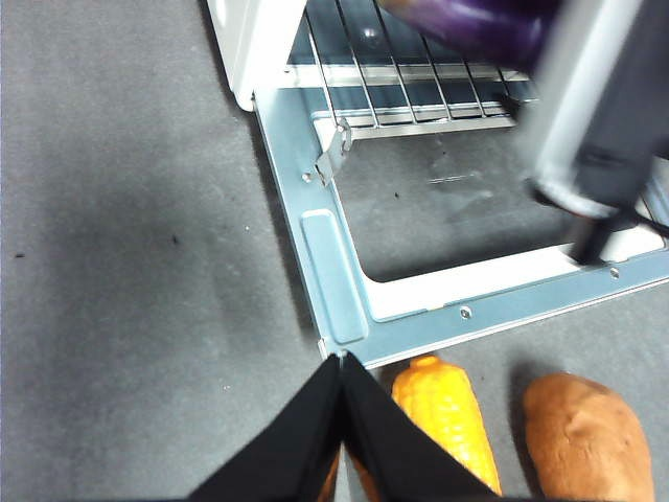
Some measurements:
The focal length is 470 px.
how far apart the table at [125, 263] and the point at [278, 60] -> 136 millimetres
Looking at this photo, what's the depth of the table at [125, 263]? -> 257 millimetres
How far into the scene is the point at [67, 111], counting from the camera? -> 274 millimetres
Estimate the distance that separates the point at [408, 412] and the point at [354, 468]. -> 154 millimetres
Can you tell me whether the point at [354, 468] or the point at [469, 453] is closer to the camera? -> the point at [354, 468]
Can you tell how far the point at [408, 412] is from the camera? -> 244 millimetres
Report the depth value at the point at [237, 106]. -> 313 millimetres
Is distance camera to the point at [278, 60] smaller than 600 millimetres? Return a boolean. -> true
